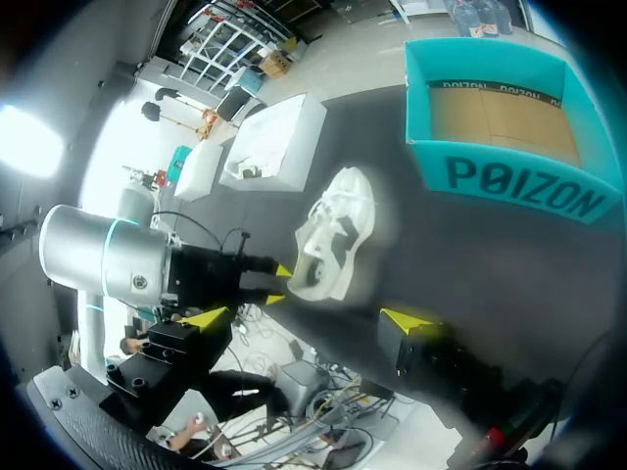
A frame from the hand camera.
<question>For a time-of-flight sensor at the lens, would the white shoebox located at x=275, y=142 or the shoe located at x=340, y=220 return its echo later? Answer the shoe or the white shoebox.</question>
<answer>The white shoebox.</answer>
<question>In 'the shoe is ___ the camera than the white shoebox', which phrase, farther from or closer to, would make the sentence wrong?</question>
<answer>Farther from.</answer>
